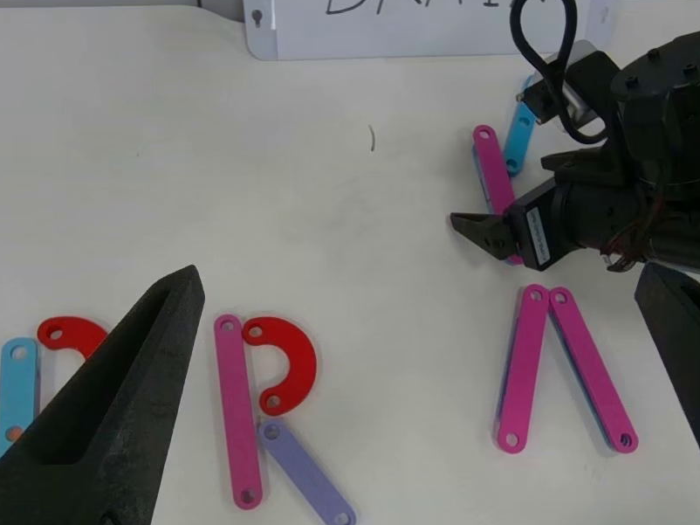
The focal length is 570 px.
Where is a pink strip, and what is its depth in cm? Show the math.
Location: (245, 479)
Edge pixels: (225, 314), (249, 509)
Size in pixels = sqrt((249 - 225)^2 + (509 - 314)^2) = 196 px
Actual size ≈ 13.0 cm
Distance = focal length * actual size / size in pixels = 570 * 13.0 / 196 = 37.8 cm
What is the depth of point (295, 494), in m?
0.359
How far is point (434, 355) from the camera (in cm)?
41.3
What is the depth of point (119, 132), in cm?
45.0
